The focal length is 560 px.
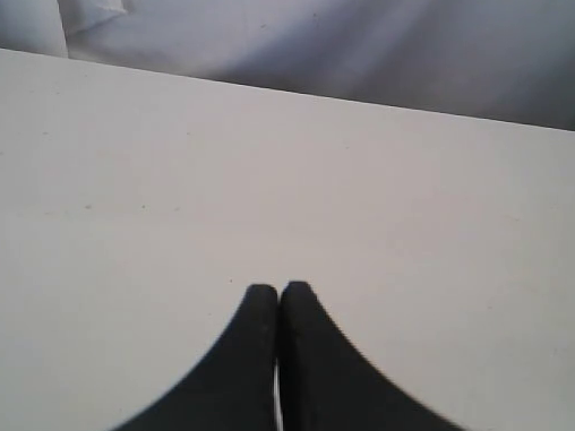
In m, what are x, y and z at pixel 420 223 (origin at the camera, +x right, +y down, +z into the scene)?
(0.114, 0.007, 0.482)

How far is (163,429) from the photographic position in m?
0.063

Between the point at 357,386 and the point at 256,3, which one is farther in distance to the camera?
the point at 256,3

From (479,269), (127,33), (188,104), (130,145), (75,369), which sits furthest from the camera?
(127,33)

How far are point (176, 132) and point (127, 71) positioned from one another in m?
0.164

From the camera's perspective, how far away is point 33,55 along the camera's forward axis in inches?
26.49

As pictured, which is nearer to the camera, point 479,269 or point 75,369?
point 75,369

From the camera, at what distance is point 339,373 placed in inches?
3.18

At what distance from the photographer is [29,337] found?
332mm

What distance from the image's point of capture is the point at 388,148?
59.0cm

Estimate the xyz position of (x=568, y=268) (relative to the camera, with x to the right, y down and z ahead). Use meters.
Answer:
(0.225, 0.042, 0.457)

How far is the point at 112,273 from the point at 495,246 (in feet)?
0.999

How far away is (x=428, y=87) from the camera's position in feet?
2.863

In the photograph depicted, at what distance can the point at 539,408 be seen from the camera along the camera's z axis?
0.340 metres

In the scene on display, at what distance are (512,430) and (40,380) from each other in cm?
26.5

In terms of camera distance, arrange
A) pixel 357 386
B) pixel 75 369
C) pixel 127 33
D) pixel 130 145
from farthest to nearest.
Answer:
1. pixel 127 33
2. pixel 130 145
3. pixel 75 369
4. pixel 357 386

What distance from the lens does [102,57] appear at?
0.861 metres

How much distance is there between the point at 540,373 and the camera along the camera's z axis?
36.2 cm

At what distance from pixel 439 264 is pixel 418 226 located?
48 millimetres

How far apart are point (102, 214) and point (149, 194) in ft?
0.151

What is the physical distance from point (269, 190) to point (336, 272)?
4.47 inches

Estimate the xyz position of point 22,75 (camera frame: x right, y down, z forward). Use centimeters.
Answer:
(-30.0, -15.9, 62.4)

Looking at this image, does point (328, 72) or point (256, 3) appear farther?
point (328, 72)
